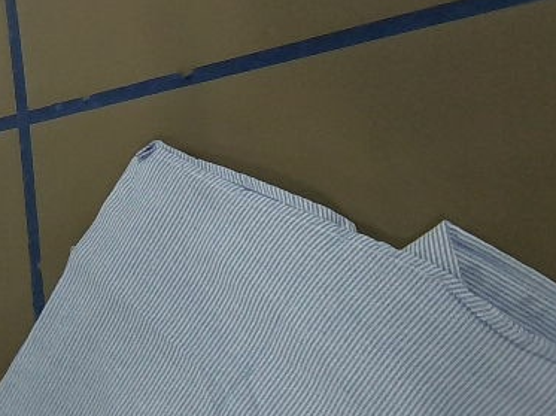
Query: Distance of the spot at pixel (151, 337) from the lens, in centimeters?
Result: 41.0 centimeters
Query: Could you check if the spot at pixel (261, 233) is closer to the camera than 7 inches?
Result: no
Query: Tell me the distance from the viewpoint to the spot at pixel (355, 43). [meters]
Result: 0.380 meters
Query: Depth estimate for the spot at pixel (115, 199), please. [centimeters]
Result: 41.9 centimeters
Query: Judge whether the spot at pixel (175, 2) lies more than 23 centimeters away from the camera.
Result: yes
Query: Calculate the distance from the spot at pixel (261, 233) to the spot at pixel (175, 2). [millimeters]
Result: 157 millimeters
